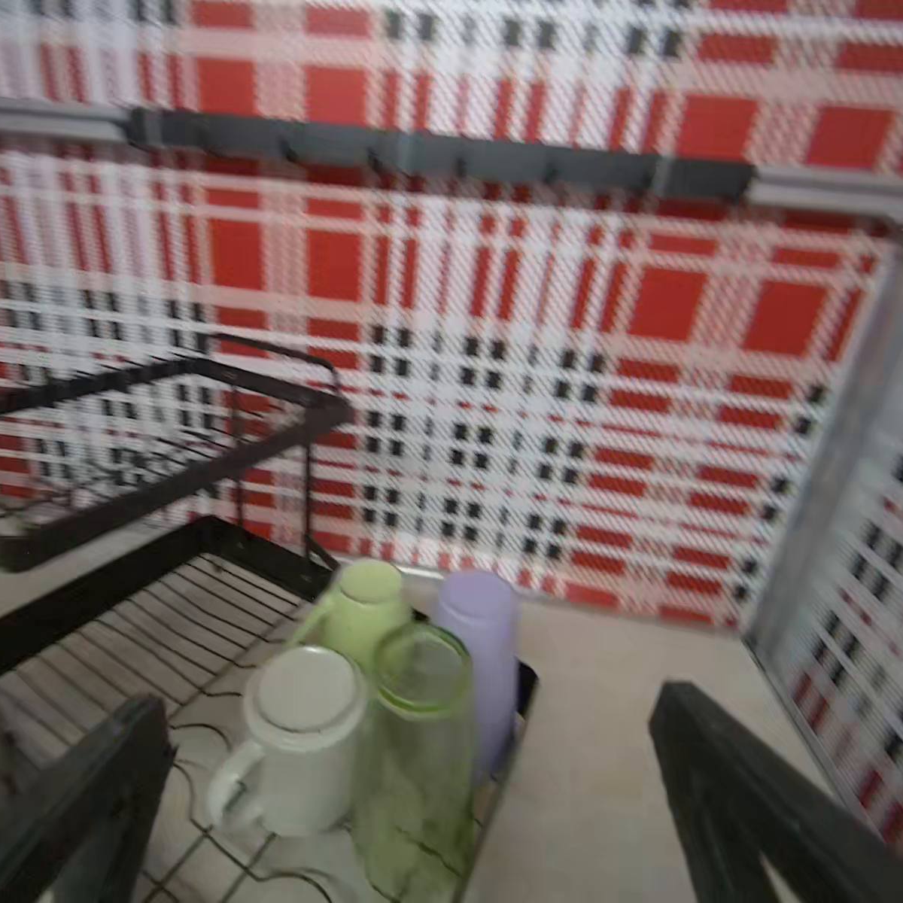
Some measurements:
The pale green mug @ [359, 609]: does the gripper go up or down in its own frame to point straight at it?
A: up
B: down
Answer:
B
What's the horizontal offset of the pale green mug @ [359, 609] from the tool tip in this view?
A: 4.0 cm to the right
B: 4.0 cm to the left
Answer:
B
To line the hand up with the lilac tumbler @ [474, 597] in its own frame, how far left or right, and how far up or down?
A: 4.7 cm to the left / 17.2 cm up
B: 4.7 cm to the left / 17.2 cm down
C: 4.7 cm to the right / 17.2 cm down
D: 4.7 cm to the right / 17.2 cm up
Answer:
C
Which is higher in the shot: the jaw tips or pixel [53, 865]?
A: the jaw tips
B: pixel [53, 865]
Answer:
A
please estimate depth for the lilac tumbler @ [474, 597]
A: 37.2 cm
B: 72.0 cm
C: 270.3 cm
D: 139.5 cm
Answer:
A
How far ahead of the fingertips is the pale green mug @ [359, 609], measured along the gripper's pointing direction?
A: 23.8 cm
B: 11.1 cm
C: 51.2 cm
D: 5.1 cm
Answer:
A
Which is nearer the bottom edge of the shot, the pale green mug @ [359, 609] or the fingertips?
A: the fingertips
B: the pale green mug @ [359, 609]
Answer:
A
